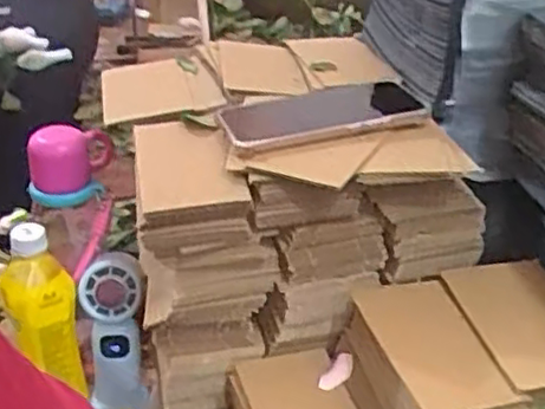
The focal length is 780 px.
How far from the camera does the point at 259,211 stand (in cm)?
59.4

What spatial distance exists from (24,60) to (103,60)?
27.41 inches

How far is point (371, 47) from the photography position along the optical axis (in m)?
0.819

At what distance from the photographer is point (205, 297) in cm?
61.2

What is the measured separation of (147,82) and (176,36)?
1155 mm

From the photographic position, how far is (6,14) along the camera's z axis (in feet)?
4.654

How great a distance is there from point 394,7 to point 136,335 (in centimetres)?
41.8

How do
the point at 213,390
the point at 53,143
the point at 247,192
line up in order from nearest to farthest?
the point at 247,192 < the point at 213,390 < the point at 53,143

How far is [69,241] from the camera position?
847mm

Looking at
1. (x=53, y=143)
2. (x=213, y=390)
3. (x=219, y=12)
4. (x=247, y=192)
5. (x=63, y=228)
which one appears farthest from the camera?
(x=219, y=12)

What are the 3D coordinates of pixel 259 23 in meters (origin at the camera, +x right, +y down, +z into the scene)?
(-0.029, -0.400, 1.711)

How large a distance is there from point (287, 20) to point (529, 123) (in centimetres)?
114.7

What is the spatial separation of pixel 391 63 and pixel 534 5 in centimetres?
17.9

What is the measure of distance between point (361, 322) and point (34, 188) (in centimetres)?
35.0

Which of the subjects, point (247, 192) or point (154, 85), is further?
point (154, 85)

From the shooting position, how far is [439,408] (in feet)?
1.661

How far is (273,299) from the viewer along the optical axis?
2.077 ft

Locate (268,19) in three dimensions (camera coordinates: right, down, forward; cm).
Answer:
(-0.8, -42.2, 177.1)

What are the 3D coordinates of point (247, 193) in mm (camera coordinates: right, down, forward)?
(-19, -8, 584)

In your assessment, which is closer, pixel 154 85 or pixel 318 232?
pixel 318 232

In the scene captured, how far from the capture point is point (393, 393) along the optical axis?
0.546 metres

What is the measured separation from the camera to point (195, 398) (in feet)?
2.175

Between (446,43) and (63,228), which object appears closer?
(446,43)
